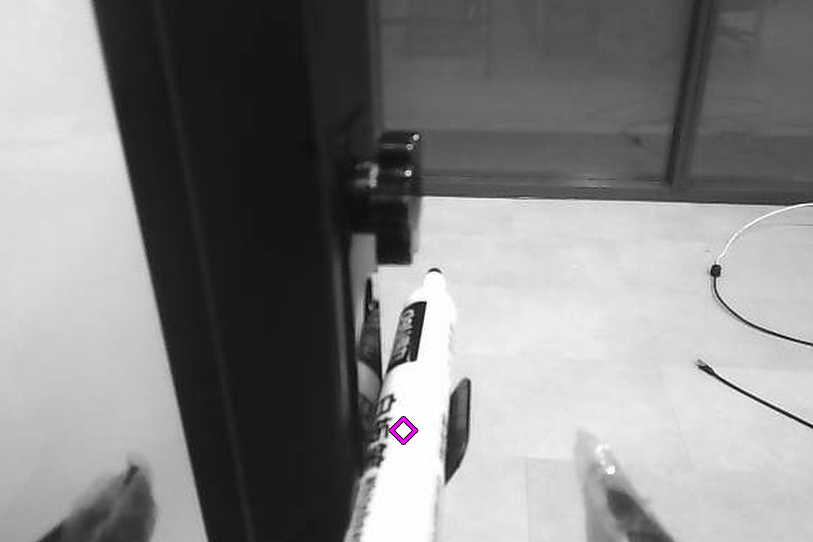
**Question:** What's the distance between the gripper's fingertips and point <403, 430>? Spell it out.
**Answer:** one inch

